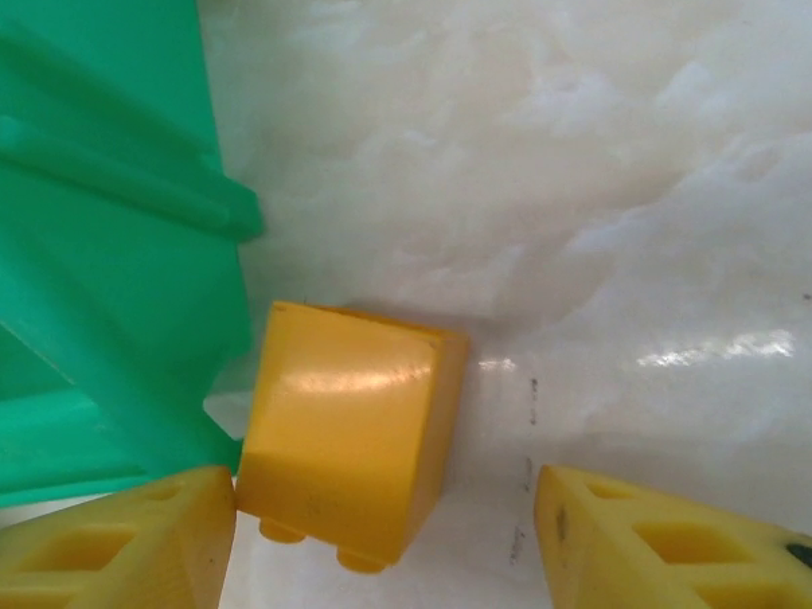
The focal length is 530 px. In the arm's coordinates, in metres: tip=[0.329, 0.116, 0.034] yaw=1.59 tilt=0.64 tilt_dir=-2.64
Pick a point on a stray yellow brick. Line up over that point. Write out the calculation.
Stray yellow brick: pixel (348, 434)
Going straight down, the gripper lands at: (385, 491)
Offset right in the picture ≈ -0.004 m
Offset up in the picture ≈ 0.010 m
Picture right, in the arm's axes = (cos(yaw), sin(yaw)) = (cos(1.59), sin(1.59)) = (-0.019, 1.000)
Picture up, in the arm's axes = (-sin(yaw), cos(yaw)) = (-1.000, -0.019)
Move = offset right · picture right + offset up · picture up = -0.004 · (-0.019, 1.000) + 0.010 · (-1.000, -0.019) = (-0.010, -0.004) m
New position = tip + move = (0.329, 0.116) + (-0.010, -0.004) = (0.319, 0.112) m
Distance to move = √((-0.010)² + (-0.004)²) = 0.011 m
Lined up before the move (within 0.02 m)? 0.011 < 0.02, so yes
